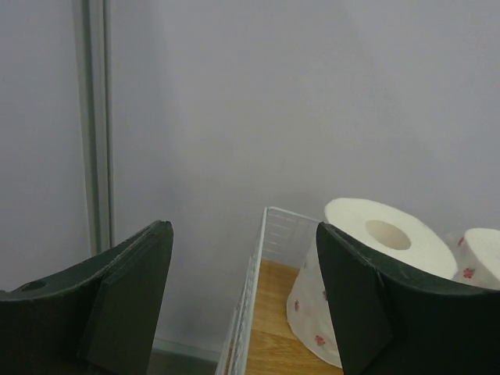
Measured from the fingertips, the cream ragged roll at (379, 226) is 16.4 cm away.
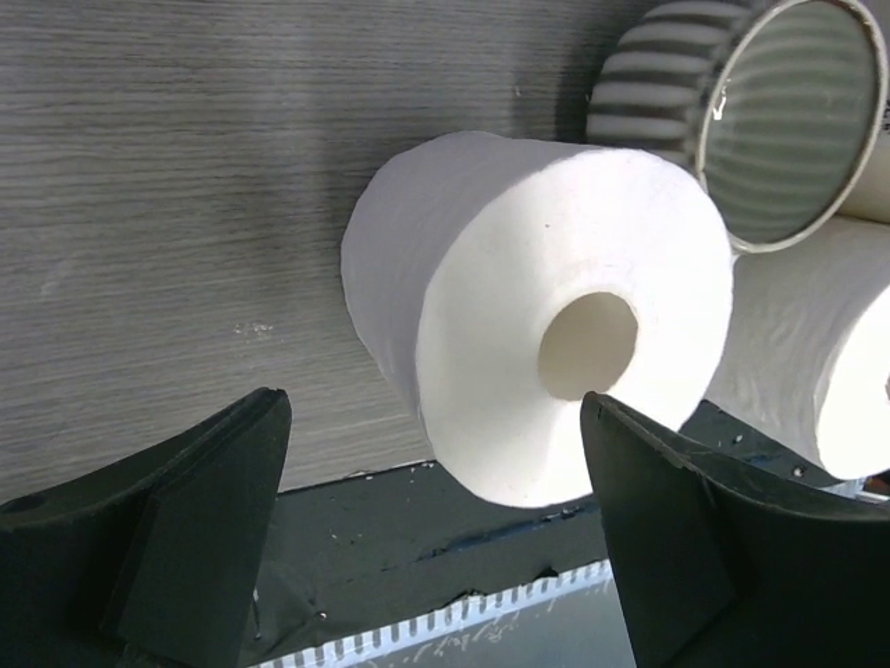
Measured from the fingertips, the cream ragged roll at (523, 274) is 4.2 cm away.
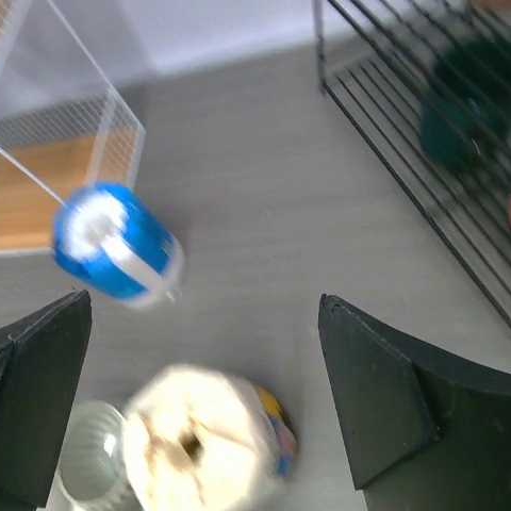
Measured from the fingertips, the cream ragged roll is 19.0 cm away.
